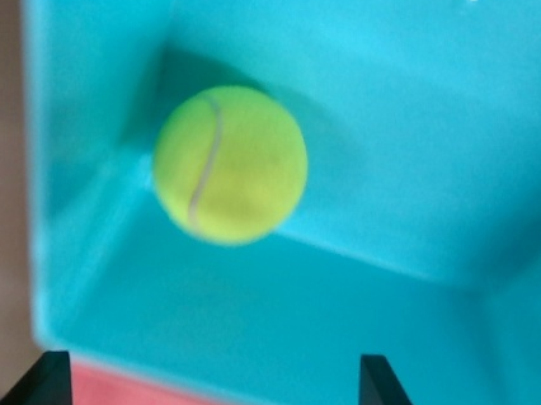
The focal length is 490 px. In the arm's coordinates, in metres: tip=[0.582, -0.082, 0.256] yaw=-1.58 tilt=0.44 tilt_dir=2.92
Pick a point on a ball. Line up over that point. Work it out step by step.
Ball: at (230, 165)
Going straight down, the gripper lands at: (244, 223)
Gap right in the image ~ -0.006 m
Gap up in the image ~ 0.028 m
Image right, in the arm's axes = (cos(yaw), sin(yaw)) = (cos(-1.58), sin(-1.58)) = (-0.009, -1.000)
Image up, in the arm's axes = (-sin(yaw), cos(yaw)) = (1.000, -0.009)
Move = gap right * image right + gap up * image up = -0.006 * (-0.009, -1.000) + 0.028 * (1.000, -0.009) = (0.028, 0.006) m
Goal = tip + move = (0.582, -0.082) + (0.028, 0.006) = (0.610, -0.076) m
Distance to move = sqrt(0.028**2 + 0.006**2) = 0.029 m
Lined up before the move (within 0.02 m)? 0.029 >= 0.02, so no
